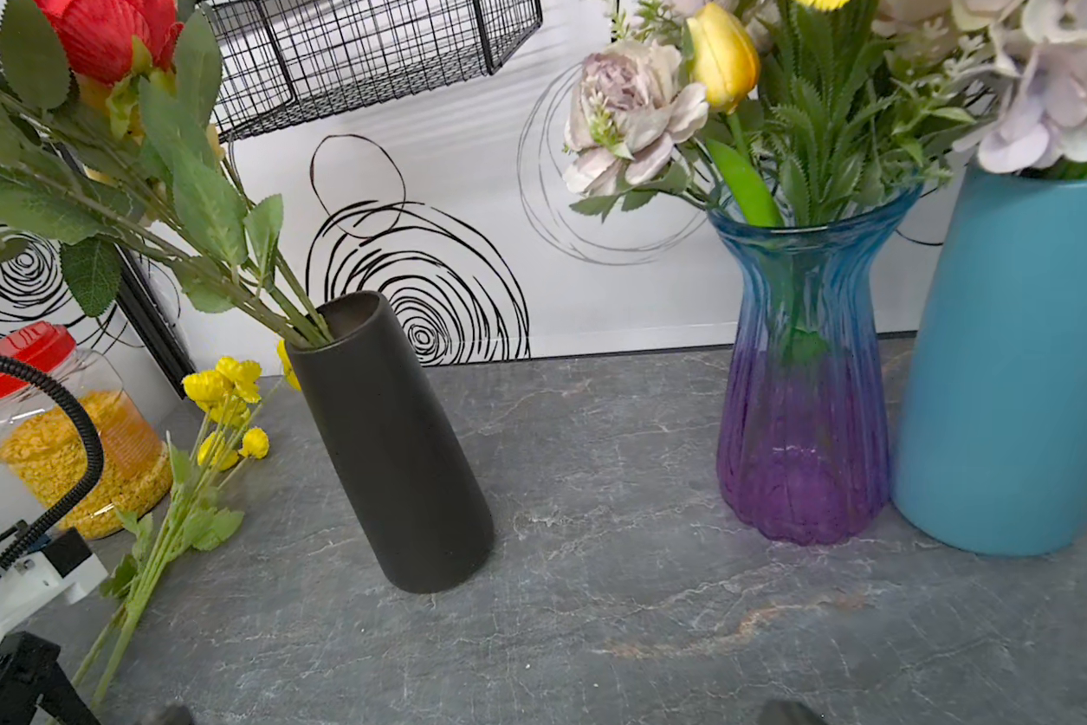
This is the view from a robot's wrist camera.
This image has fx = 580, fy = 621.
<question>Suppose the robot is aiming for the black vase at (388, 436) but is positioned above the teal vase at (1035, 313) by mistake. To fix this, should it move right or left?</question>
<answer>left</answer>
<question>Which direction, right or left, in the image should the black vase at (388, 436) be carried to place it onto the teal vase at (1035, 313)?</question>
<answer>right</answer>
